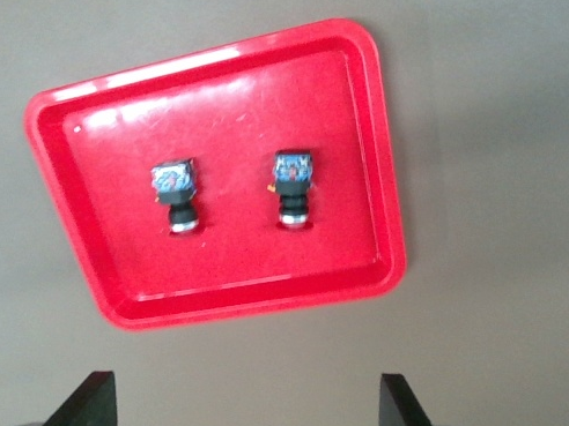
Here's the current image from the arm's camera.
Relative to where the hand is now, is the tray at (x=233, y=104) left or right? left
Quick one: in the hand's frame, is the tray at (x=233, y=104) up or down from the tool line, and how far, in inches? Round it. up: 6 inches
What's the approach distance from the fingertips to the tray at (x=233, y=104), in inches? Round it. 11 inches
